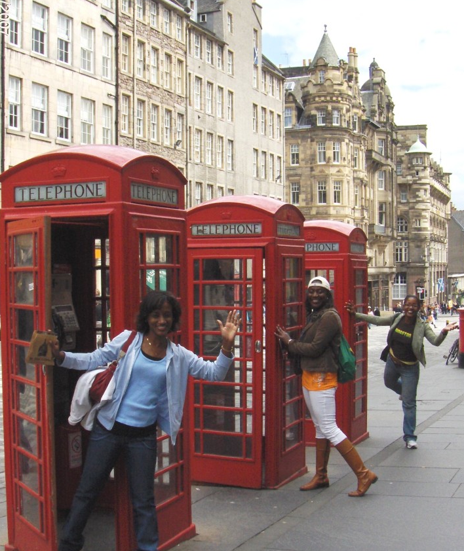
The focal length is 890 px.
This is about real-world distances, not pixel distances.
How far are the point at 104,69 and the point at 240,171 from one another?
56.5ft

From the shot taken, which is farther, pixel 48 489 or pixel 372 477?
pixel 372 477

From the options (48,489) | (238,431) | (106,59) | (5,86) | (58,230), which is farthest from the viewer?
(106,59)

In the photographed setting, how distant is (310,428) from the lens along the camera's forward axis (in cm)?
1028

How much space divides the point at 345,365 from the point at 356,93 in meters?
72.5

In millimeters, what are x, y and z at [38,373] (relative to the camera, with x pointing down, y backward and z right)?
(621, -5646, -1216)

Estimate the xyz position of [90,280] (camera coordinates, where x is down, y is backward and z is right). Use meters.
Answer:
(0.04, -7.00, -1.11)

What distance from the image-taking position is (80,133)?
38.4 metres

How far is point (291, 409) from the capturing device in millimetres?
8453

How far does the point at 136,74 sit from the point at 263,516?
3787cm

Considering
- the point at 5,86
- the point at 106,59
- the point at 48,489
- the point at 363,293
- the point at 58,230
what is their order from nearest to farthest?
the point at 48,489 < the point at 58,230 < the point at 363,293 < the point at 5,86 < the point at 106,59

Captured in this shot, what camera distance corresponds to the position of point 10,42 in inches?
1328

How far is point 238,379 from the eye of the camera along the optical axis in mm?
8035

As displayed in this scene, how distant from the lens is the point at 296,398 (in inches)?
337

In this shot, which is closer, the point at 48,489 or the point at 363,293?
the point at 48,489

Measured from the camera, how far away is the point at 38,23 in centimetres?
3564

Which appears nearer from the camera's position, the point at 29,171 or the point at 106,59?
the point at 29,171

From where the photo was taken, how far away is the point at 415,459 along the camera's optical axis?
31.3ft

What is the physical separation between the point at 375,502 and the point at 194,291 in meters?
2.42

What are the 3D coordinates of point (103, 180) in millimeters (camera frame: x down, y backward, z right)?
(-622, -5816, -840)

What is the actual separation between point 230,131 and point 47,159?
49.2m

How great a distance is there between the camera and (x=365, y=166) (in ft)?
260

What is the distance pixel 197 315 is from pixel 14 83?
28.3 m
